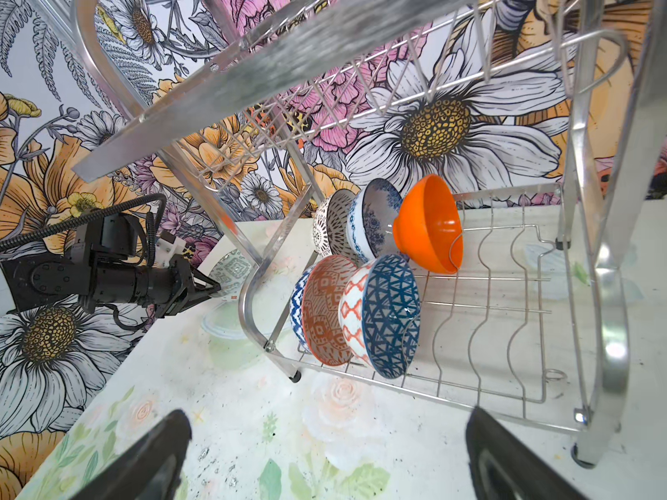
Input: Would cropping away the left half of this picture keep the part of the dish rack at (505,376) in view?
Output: yes
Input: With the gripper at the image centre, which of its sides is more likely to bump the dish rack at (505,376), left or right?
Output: right
